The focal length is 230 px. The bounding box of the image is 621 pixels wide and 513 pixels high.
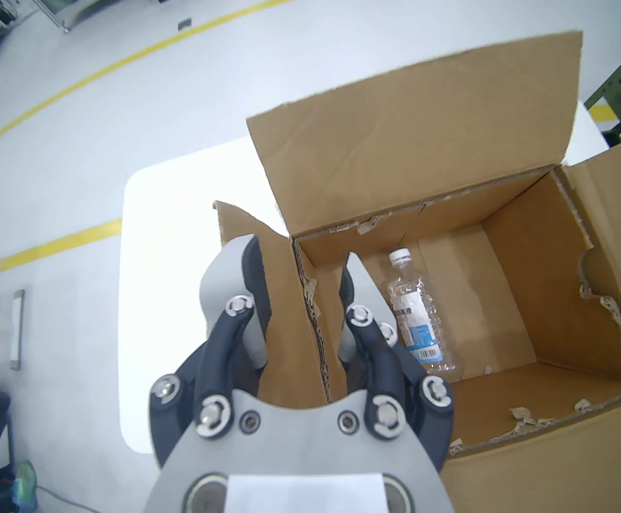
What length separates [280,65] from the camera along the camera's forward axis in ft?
4.432

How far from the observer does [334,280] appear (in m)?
0.392

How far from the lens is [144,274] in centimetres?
46.6

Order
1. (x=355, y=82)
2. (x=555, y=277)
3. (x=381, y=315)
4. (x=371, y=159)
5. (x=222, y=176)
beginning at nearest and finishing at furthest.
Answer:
1. (x=381, y=315)
2. (x=355, y=82)
3. (x=371, y=159)
4. (x=555, y=277)
5. (x=222, y=176)

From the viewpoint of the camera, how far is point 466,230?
373 millimetres

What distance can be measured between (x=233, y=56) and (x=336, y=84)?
75.0 centimetres

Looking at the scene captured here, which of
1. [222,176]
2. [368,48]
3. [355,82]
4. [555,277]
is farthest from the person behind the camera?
[368,48]

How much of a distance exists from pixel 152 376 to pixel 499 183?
601 millimetres

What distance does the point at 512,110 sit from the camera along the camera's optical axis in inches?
7.51

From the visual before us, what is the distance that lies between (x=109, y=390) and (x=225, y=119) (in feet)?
5.096

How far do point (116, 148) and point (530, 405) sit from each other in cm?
203.5

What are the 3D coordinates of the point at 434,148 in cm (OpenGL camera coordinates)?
(12.3, 10.2, -21.0)

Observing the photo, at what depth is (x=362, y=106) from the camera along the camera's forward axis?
0.186m

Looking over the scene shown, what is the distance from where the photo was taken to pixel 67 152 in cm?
148.8

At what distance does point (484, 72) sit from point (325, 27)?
5.805 ft

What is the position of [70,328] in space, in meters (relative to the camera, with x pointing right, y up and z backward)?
(-1.256, -0.377, -1.170)

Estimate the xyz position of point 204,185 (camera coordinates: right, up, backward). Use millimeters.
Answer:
(-208, 156, -489)

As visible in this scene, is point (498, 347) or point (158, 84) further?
point (158, 84)

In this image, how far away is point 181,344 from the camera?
1.383ft

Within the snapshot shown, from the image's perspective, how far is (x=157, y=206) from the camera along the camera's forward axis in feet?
1.635

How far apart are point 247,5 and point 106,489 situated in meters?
3.019

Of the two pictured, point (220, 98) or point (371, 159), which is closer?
point (371, 159)

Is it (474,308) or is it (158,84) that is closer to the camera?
(474,308)
